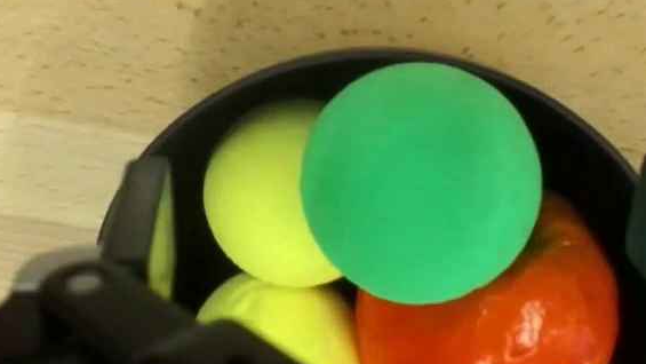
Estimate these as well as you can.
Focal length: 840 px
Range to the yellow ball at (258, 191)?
Estimated at 0.232 meters.
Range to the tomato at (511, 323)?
Estimated at 0.222 meters.
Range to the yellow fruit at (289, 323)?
Estimated at 0.243 meters.
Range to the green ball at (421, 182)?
Estimated at 0.191 meters.
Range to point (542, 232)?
Estimated at 0.235 meters.
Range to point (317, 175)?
Estimated at 0.201 meters.
